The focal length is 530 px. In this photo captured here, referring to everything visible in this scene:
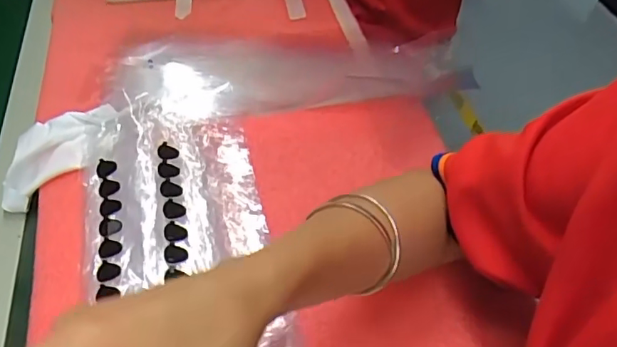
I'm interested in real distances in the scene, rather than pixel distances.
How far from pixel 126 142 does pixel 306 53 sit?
0.766ft

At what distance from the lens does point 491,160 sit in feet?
1.00

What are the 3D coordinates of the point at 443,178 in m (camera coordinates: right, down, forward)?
(0.080, 0.004, 0.336)

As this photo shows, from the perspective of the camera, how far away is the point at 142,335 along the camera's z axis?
0.17 meters

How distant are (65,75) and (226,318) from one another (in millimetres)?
480

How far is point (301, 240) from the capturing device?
262 mm

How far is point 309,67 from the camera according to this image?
0.57 meters

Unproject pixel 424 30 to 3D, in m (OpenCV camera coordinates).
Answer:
(0.153, -0.191, 0.771)

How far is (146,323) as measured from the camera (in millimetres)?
175

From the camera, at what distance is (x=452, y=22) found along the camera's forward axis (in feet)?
2.62

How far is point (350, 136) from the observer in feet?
1.59

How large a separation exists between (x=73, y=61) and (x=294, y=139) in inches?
11.32

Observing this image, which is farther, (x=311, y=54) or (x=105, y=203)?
(x=311, y=54)

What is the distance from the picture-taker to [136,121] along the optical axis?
445mm

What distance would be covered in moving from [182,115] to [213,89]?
0.223ft

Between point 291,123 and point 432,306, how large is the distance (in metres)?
0.21

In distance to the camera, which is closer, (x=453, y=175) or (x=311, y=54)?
(x=453, y=175)

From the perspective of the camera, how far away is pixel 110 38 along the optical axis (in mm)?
586

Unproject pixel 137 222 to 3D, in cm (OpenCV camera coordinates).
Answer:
(-13.0, 3.7, 38.8)

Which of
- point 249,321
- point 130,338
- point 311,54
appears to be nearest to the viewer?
point 130,338

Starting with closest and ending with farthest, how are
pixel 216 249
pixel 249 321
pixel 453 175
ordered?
pixel 249 321 < pixel 453 175 < pixel 216 249

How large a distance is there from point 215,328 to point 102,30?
0.51 m

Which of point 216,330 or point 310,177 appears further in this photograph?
point 310,177
